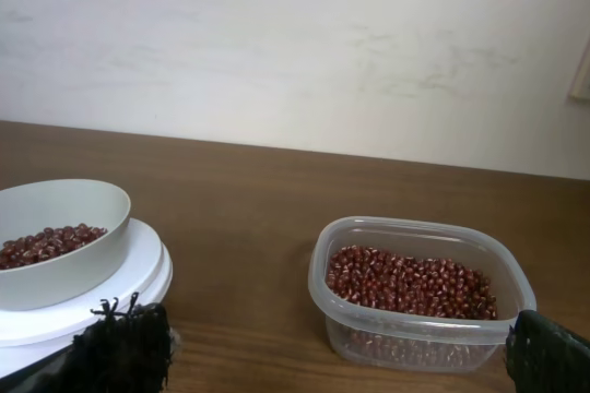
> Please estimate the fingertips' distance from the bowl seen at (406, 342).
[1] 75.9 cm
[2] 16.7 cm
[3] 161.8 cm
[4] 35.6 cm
[2]
